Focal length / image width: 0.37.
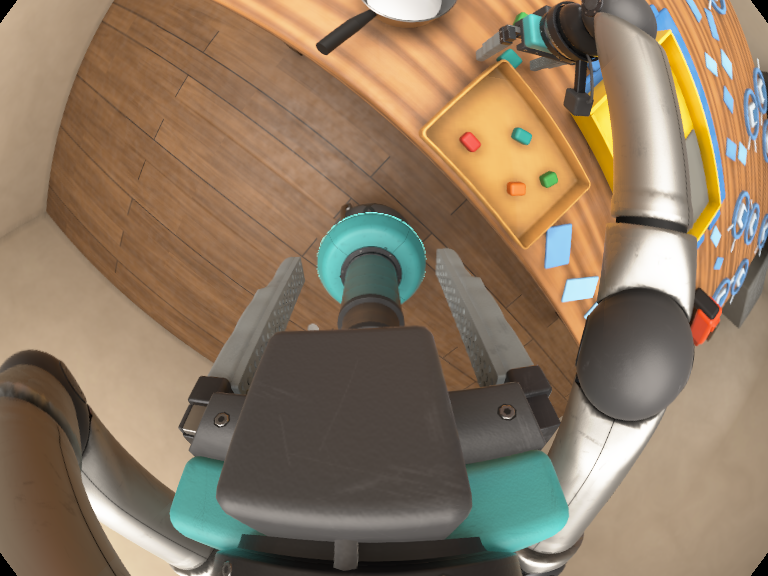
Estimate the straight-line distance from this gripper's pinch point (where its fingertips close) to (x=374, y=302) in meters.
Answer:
0.46

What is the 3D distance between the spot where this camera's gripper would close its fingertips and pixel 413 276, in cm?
73.4

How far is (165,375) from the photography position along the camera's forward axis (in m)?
1.28

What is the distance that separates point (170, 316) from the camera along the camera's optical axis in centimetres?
142.5

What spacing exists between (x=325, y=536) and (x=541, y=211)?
1.741ft

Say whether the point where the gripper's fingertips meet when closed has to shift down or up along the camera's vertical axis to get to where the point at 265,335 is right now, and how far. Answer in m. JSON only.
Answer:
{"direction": "down", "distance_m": 0.033}

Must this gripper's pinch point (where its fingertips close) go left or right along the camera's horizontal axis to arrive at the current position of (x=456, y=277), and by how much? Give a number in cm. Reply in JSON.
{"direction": "right", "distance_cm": 4.4}

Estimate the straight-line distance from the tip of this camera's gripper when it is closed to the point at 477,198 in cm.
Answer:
33.9

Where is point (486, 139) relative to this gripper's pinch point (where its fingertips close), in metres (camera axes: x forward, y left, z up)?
(0.208, -0.169, 0.217)

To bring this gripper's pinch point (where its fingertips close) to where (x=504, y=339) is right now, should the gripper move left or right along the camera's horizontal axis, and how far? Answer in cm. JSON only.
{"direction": "right", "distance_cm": 5.1}

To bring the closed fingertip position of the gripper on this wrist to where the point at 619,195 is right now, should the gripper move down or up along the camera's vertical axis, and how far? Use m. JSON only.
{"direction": "up", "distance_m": 0.048}

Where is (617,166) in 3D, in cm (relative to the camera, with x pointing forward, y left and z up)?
(13.4, -16.2, 8.4)

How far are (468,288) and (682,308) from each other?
15.1 centimetres

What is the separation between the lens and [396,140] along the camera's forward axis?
40.34 inches

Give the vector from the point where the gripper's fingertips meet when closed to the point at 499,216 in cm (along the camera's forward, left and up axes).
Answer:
(23.5, -18.9, 9.7)

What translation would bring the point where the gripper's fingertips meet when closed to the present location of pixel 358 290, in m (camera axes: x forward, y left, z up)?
(0.490, 0.051, -0.020)

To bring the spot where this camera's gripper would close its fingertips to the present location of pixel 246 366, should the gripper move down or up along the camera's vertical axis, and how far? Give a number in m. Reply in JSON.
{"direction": "down", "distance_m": 0.041}

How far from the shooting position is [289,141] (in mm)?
1002

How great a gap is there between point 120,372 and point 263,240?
3.873ft

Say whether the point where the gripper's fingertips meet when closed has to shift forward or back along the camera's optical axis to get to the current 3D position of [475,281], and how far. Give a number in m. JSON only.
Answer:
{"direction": "back", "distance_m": 0.041}
